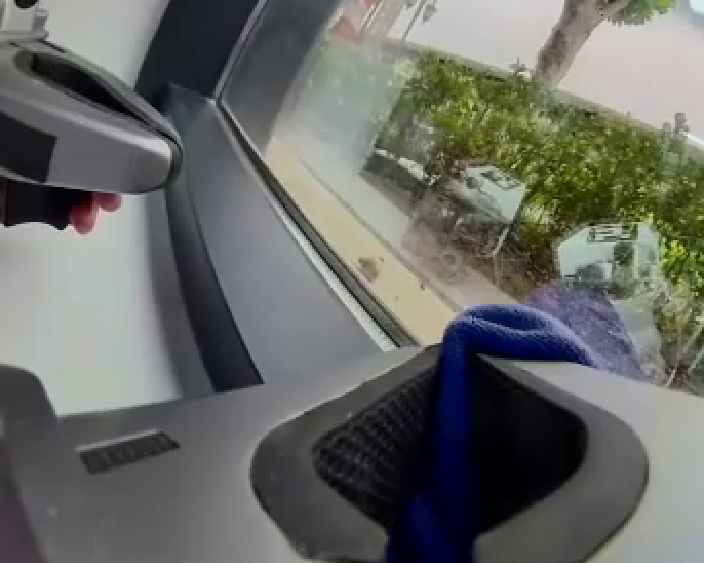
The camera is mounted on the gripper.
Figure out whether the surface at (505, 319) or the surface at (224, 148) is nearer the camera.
surface at (505, 319)
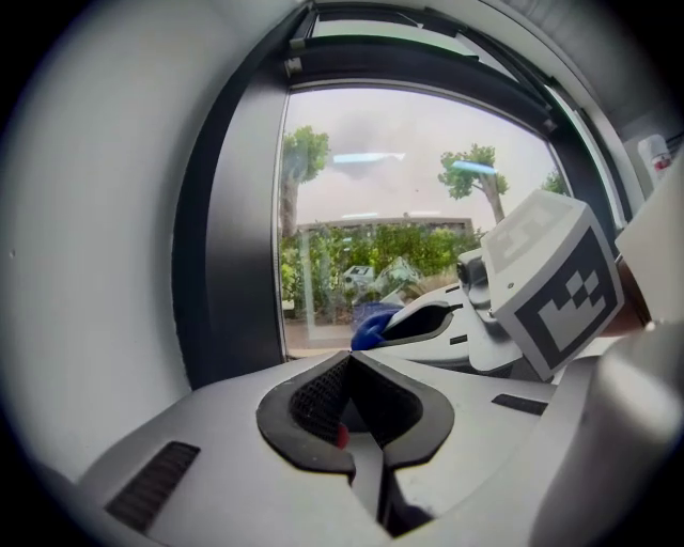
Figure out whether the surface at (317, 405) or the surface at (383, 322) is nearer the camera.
surface at (317, 405)
